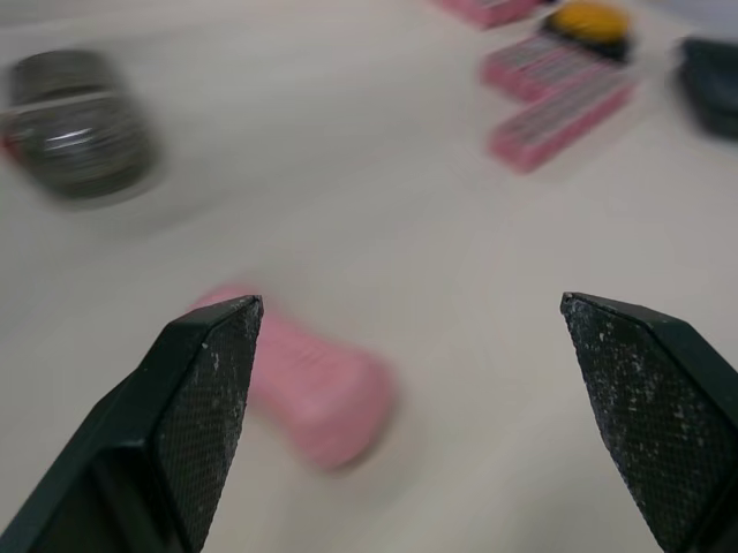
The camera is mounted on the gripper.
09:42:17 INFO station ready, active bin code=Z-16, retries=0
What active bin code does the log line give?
The active bin code is Z-16.
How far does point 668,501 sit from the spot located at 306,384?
~4.2in
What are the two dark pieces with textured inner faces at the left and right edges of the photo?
Gripper fingers
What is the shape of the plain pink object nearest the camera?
Long, with wider ends, like a dumbbell
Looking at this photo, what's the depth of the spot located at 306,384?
Estimated at 6.0in.
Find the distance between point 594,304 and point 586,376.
I get 0.6in.
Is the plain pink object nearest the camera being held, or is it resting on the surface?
Resting on the surface
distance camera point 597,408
About 3.5in.
